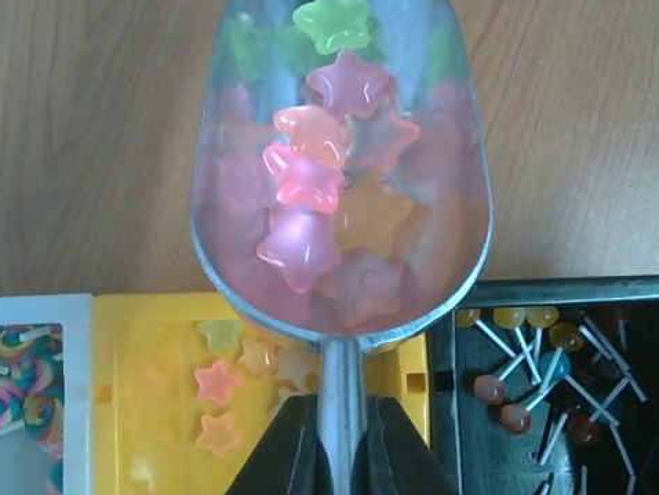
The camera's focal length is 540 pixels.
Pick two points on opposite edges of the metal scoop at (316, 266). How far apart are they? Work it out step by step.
True span ≈ 5.0 cm
Opposite edges: (203, 266), (481, 266)
Span in pixels = 481 - 203 = 278 px
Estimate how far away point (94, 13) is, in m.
0.278
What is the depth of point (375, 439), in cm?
7.6
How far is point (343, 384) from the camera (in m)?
0.080
